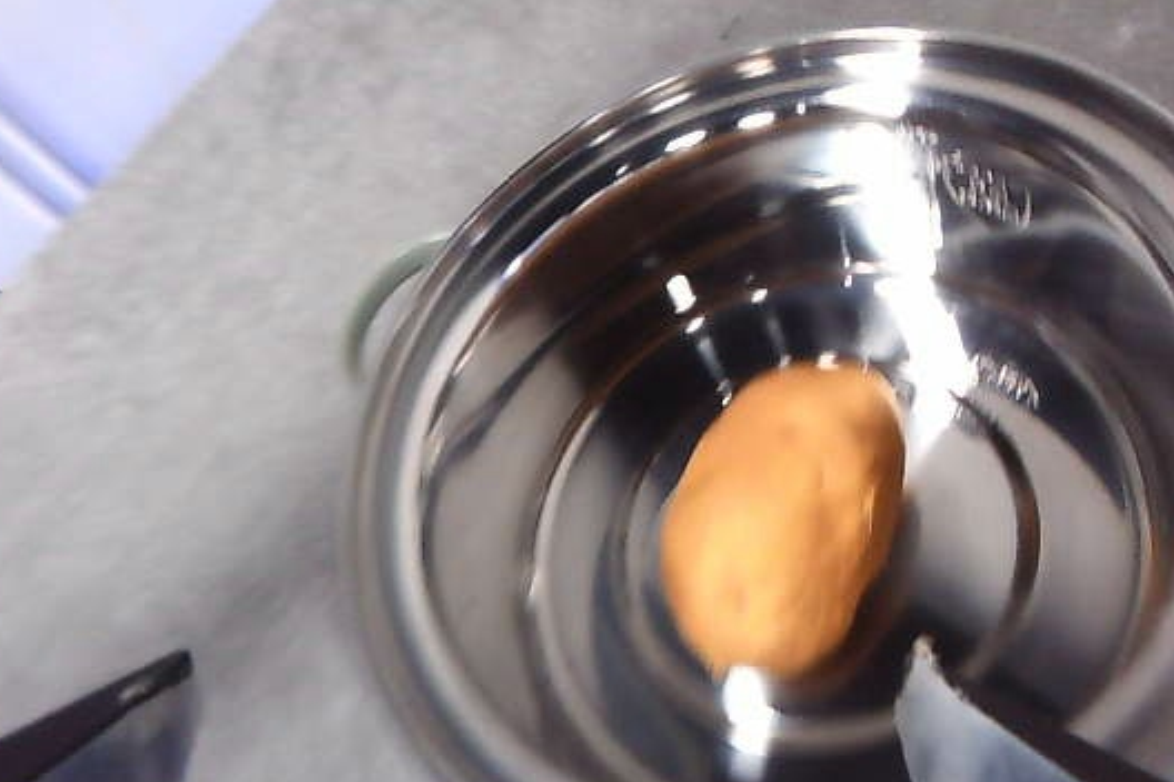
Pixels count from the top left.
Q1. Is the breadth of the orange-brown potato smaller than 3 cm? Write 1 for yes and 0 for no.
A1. 0

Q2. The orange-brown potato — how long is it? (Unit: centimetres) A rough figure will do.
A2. about 9 cm

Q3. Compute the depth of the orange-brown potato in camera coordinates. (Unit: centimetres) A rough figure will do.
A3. about 27 cm

